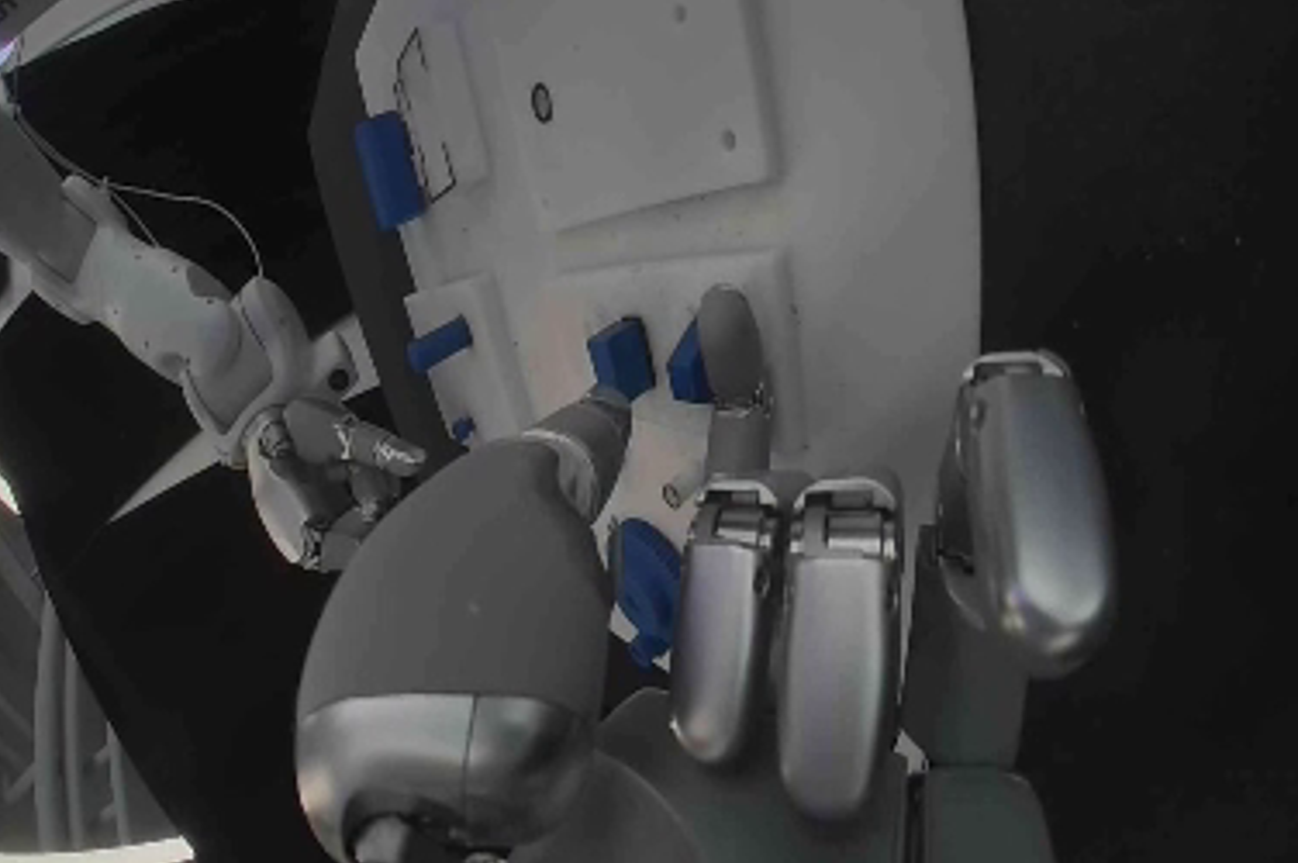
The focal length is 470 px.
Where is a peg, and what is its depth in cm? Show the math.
Pixel: (609, 360)
Edges: (591, 367), (652, 353)
Span in the image = √((652 - 591)² + (367 - 353)²) = 63 px
Actual span ≈ 2.1 cm
Depth = focal length · actual span / span in the image = 470 · 2.1 / 63 = 15.7 cm
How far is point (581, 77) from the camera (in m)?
0.133
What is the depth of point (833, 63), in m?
0.091
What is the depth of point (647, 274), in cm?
14.8
